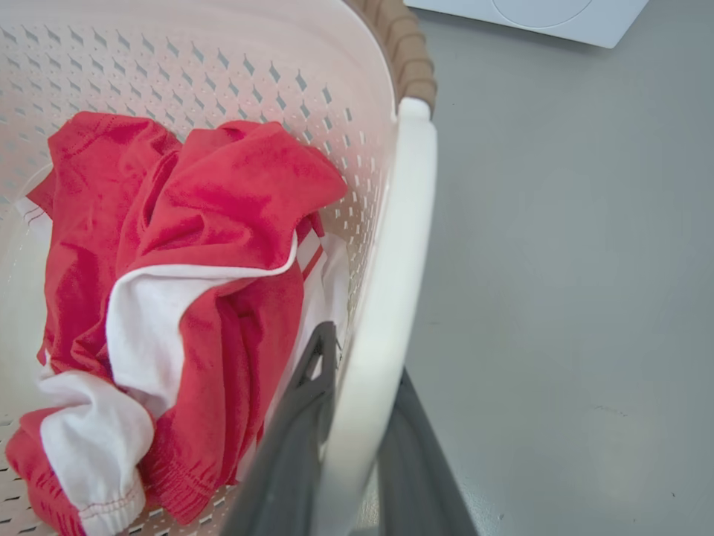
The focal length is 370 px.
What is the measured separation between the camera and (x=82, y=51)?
0.614 ft

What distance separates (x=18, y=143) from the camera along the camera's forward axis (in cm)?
22.0

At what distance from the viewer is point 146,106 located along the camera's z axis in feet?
0.674

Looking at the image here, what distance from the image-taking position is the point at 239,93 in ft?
0.613

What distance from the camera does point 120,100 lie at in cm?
20.6

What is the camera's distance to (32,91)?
20.5 cm

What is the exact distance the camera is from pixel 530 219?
10.40 inches

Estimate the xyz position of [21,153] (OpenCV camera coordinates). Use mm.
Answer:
(-212, -73, 224)

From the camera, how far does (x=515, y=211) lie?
0.875ft

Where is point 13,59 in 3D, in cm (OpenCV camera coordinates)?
(-18.4, -11.2, 18.9)

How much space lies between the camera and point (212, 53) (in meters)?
0.176
